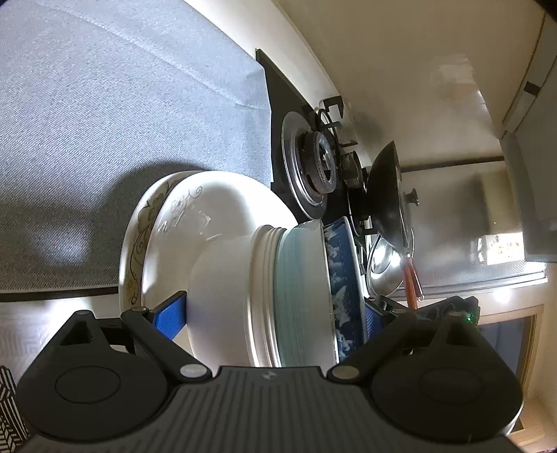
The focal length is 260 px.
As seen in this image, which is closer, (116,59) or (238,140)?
(116,59)

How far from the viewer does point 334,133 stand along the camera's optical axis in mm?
635

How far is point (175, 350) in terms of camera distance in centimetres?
7.1

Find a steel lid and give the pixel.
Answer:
[383,268]

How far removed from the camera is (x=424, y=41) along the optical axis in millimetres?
376

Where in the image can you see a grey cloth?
(104, 122)

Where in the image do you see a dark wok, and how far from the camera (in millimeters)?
(386, 188), 615 millimeters

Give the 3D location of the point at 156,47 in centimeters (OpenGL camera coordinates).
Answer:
(-10.4, 17.4, -17.6)

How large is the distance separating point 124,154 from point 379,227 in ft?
2.214

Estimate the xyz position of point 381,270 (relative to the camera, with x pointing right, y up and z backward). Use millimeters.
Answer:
(424, -133, -907)

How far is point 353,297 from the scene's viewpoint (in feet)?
0.366

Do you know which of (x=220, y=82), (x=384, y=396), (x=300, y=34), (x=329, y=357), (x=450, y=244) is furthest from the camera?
(x=450, y=244)

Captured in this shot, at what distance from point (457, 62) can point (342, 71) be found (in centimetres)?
31.5

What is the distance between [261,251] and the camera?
0.134m

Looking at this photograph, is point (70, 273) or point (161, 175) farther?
point (161, 175)

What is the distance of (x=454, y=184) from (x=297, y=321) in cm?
126.3

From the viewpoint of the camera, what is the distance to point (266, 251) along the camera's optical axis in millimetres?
133

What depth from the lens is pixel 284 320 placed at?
11.7 cm

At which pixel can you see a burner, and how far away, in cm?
(310, 164), 41.4 cm

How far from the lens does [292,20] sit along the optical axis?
0.378 metres

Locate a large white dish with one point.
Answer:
(223,195)

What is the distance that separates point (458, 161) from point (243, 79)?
113.4 cm
